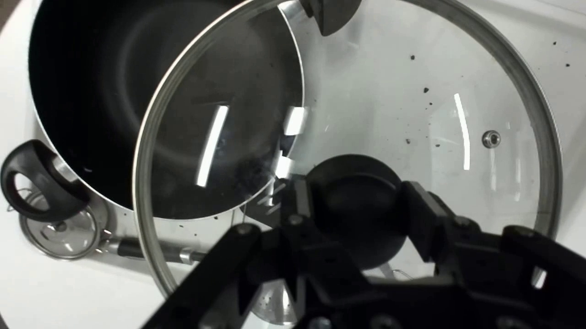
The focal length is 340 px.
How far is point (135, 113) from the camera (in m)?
0.416
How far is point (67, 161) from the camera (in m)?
0.331
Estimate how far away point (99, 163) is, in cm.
36.2
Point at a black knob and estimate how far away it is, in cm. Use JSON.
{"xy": [357, 183], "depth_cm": 15.6}
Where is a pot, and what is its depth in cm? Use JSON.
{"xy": [92, 92], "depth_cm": 38.1}
